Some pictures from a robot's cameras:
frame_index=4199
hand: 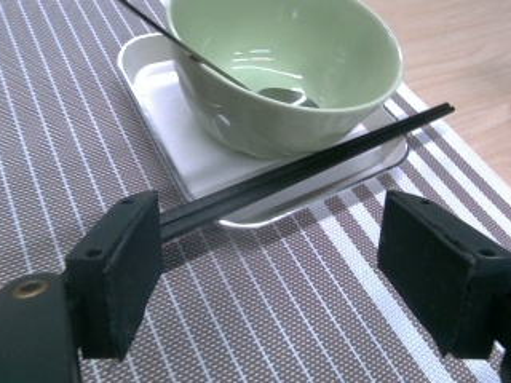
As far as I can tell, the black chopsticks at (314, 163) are 18.6 cm from the camera.
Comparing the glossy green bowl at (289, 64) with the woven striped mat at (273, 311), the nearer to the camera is the woven striped mat.
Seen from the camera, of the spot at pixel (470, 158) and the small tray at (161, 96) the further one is the spot at pixel (470, 158).
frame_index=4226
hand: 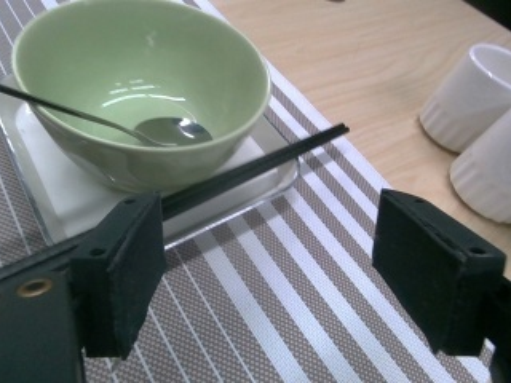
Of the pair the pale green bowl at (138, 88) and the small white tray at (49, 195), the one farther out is the pale green bowl.
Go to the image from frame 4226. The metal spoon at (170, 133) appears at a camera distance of 20.7 cm.
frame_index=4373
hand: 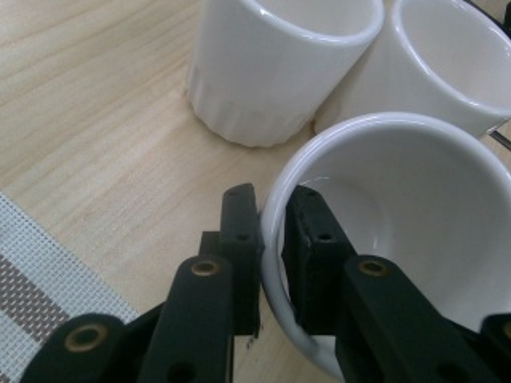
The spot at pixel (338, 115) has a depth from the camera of 15.8 cm.
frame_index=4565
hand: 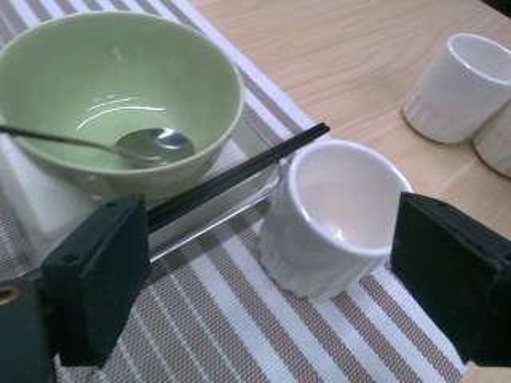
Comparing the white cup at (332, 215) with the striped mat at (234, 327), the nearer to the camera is the striped mat.
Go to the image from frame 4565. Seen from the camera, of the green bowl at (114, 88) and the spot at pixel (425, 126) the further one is the spot at pixel (425, 126).
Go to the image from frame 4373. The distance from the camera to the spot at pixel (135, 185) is 13.8 cm.
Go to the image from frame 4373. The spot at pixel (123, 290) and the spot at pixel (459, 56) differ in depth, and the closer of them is the spot at pixel (123, 290).
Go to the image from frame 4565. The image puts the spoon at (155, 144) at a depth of 20.8 cm.
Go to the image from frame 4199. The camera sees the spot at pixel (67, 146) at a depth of 18.4 cm.
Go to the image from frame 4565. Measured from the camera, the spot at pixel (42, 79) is 18.3 cm away.
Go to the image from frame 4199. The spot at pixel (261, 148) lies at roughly 17.6 cm from the camera.
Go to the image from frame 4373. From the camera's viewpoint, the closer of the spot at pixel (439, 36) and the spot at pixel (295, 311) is the spot at pixel (295, 311).
